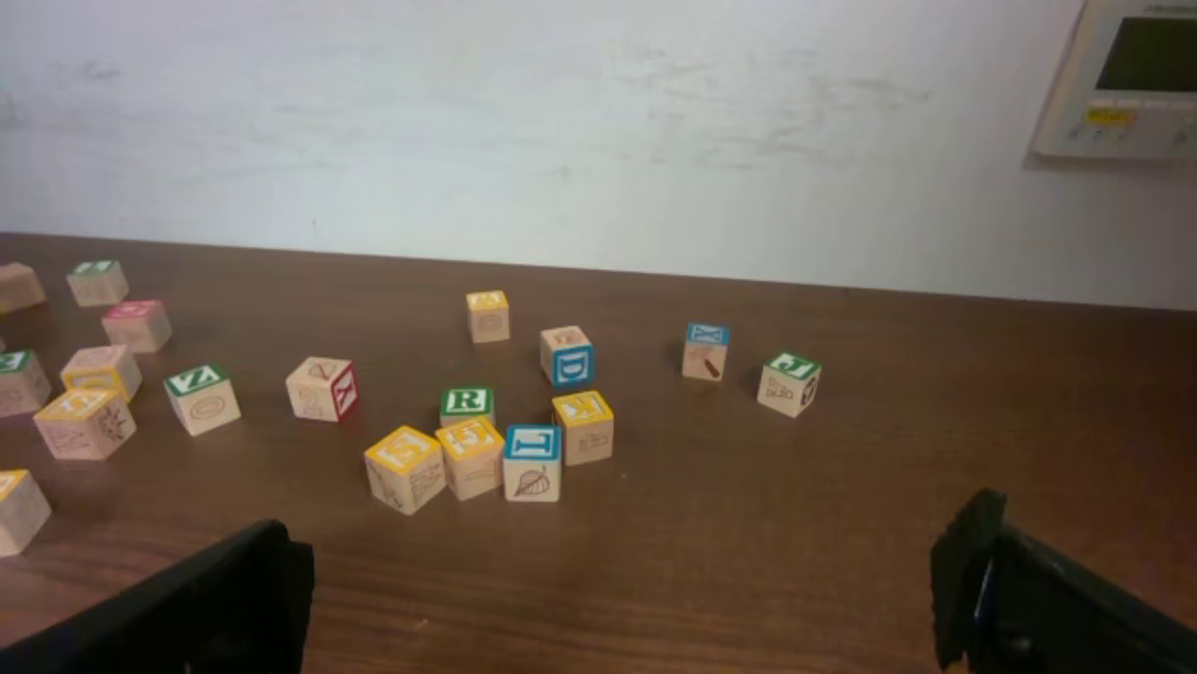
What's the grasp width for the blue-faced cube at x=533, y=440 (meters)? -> 0.030 meters, roughly.
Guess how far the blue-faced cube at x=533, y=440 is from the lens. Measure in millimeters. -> 340 millimeters.
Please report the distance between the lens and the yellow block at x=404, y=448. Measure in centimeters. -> Somewhere near 33.2 centimeters.
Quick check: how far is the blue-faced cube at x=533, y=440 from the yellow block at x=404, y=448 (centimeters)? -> Just about 7.1 centimeters.
